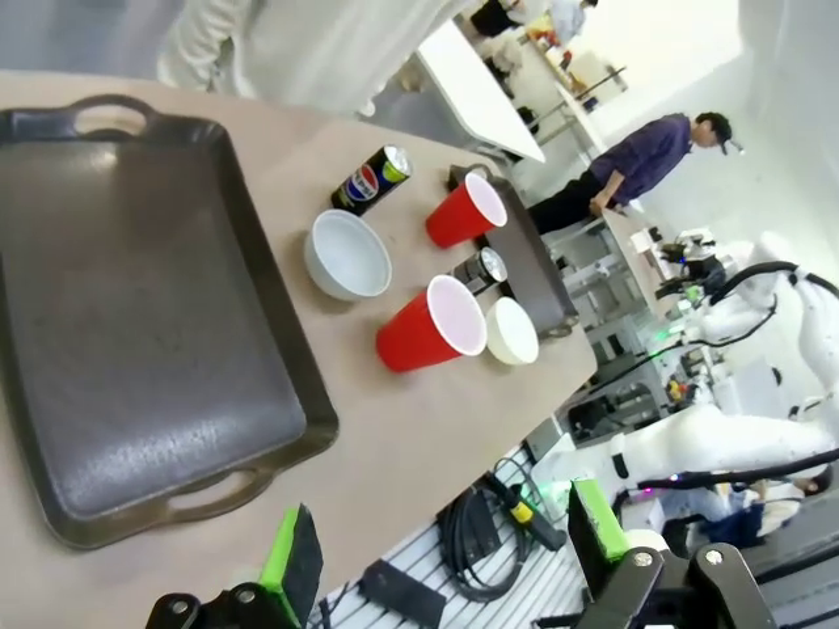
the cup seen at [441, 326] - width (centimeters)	8
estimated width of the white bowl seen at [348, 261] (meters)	0.11
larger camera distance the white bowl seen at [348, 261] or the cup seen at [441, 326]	white bowl
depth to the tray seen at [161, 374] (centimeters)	35
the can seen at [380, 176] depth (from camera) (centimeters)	56
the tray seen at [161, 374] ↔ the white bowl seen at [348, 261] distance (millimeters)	282
